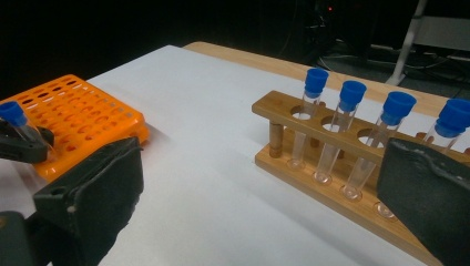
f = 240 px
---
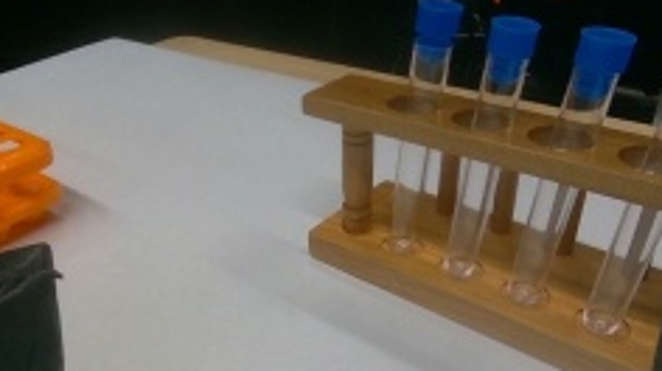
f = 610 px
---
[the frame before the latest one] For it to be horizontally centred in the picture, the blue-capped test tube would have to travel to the left.
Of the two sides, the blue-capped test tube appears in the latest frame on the right.
